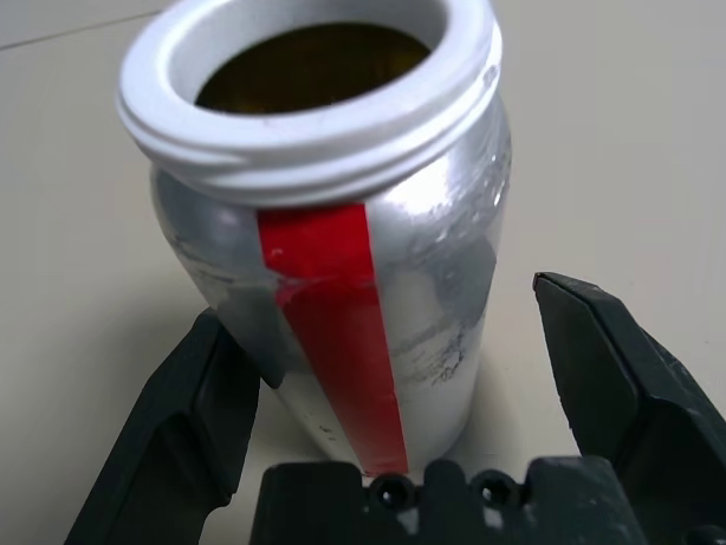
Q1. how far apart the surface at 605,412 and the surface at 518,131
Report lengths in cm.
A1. 17.0

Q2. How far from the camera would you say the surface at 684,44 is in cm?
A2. 25.0

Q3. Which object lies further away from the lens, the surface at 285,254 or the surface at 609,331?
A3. surface at 609,331

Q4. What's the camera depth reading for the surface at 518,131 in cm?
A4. 22.4

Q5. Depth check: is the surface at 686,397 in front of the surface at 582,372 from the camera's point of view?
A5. yes

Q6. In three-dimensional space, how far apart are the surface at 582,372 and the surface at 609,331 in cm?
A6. 1.2

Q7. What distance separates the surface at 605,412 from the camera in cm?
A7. 8.5

